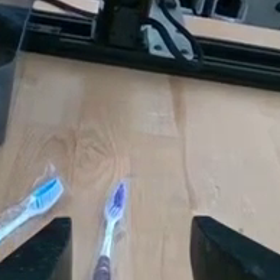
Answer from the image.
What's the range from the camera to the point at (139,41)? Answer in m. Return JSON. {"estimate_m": 0.52}
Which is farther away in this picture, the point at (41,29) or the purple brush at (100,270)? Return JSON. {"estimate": "point at (41,29)"}
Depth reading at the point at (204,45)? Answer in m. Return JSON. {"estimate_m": 0.58}
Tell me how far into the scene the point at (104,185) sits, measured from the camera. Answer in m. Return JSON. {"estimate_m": 0.37}
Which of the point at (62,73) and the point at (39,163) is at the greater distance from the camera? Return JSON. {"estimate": "point at (62,73)"}
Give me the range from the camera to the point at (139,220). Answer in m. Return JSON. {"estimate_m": 0.34}
